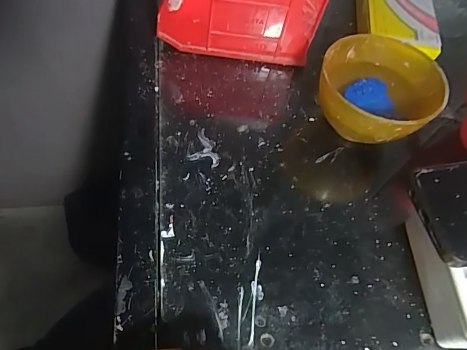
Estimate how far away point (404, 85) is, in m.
0.336
